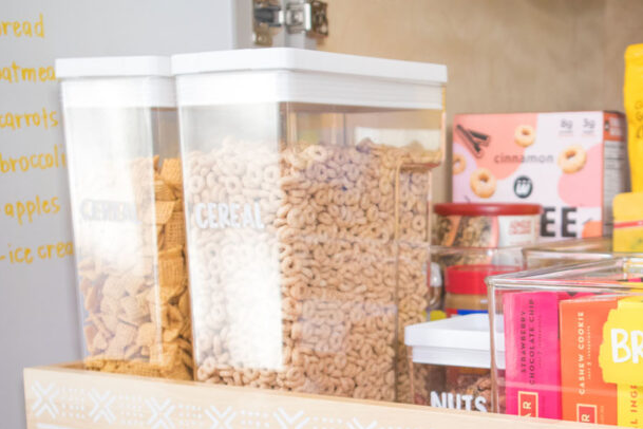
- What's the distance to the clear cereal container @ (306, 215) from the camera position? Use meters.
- 0.908 meters
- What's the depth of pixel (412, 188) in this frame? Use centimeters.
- 99.6 centimeters
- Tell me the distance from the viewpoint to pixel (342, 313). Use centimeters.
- 94.3 centimeters
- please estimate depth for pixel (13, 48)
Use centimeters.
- 102.8 centimeters
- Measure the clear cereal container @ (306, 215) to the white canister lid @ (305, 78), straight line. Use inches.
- 3.3 inches
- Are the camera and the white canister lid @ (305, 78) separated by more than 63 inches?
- No
